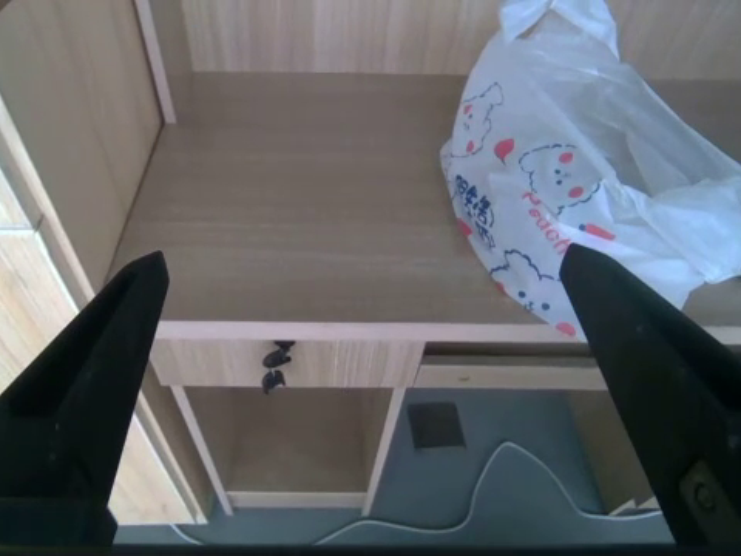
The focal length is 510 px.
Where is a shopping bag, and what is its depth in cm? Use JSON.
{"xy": [595, 170], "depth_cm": 38.2}
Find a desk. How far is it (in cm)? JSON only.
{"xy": [283, 216], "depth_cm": 54.1}
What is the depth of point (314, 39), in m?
0.685
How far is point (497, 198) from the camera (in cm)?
44.8
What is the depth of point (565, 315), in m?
0.437
